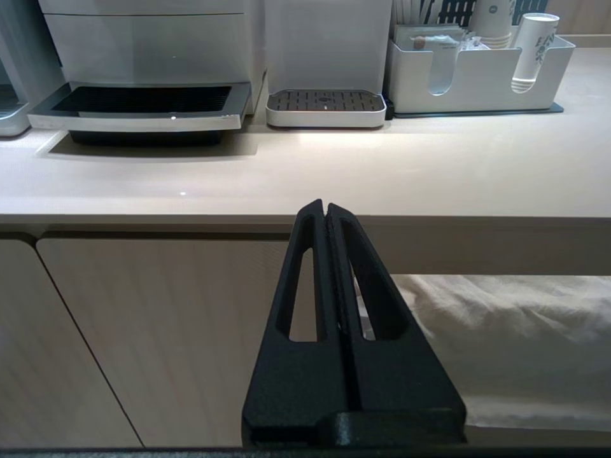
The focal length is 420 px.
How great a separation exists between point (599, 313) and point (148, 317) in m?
0.786

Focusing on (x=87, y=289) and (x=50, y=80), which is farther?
(x=50, y=80)

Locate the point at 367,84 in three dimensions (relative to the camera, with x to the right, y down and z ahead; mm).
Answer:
(101, -238, 690)

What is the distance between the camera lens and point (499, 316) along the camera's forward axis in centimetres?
78.2

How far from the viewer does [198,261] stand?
50.7 cm

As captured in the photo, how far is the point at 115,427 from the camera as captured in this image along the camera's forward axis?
0.805 meters

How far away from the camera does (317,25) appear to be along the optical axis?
63.6 cm

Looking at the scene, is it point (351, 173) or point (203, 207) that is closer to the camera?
point (203, 207)

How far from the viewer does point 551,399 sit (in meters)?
0.815

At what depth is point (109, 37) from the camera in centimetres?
58.8

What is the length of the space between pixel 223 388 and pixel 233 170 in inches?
15.25

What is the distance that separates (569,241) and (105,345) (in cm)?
65.2

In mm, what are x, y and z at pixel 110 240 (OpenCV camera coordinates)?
(-232, 13, 484)

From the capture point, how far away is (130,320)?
1.915 feet

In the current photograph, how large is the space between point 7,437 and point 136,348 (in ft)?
1.670

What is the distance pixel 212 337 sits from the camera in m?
0.608

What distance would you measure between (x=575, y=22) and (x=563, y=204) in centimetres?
74.8

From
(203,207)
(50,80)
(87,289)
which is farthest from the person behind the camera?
(50,80)

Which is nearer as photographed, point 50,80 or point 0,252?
point 0,252

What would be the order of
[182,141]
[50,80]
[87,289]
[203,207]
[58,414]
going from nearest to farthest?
1. [203,207]
2. [87,289]
3. [182,141]
4. [50,80]
5. [58,414]

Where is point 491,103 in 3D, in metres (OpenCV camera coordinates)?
(0.301, -0.204, 0.688)

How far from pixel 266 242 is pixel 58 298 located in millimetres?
310

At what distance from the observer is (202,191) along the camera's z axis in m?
0.507
